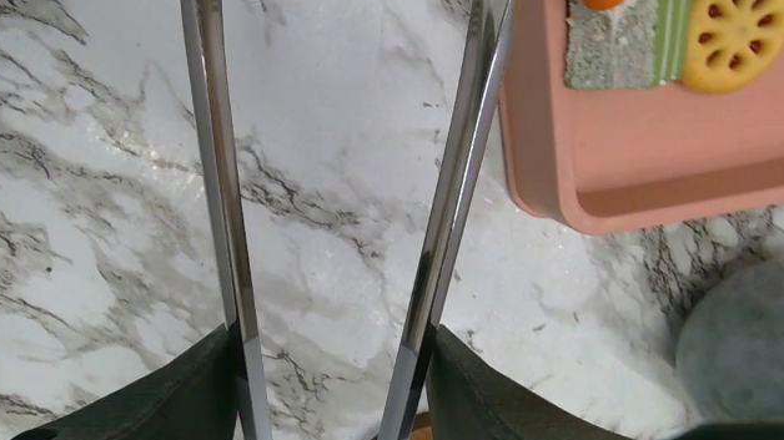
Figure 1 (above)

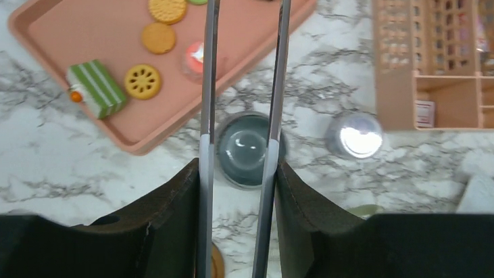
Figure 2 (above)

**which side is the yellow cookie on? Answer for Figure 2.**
left

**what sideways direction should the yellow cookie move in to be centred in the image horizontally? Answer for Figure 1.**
left

